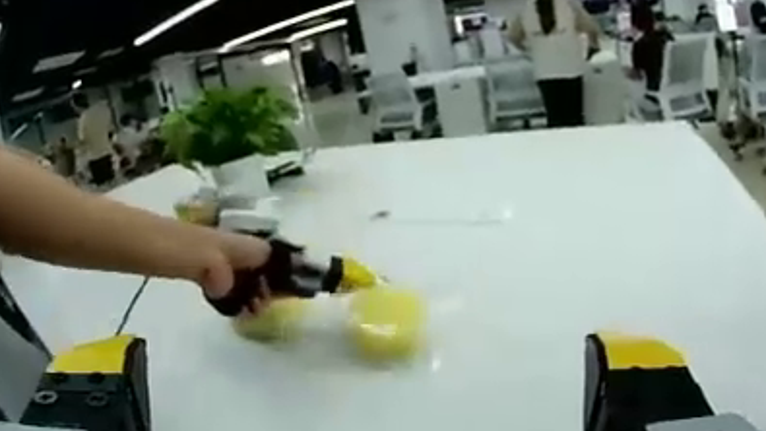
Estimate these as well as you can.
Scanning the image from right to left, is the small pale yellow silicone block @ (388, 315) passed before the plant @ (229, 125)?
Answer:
yes
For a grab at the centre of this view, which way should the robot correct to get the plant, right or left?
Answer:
left
